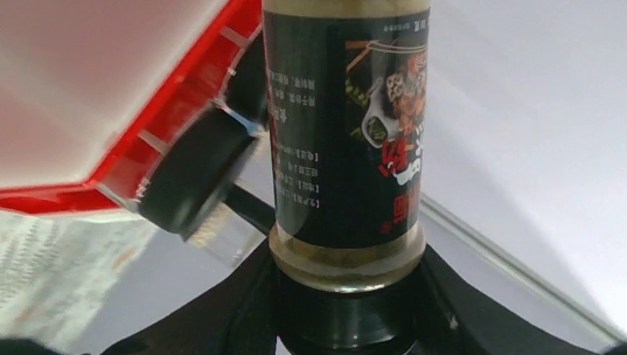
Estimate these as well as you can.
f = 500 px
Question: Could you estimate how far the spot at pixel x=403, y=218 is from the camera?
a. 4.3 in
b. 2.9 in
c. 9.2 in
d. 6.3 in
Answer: a

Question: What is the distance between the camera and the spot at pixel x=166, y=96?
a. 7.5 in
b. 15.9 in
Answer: a

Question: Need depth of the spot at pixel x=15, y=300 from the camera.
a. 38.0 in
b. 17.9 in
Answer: b

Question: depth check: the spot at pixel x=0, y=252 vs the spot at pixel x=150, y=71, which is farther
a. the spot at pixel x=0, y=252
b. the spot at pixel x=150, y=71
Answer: a

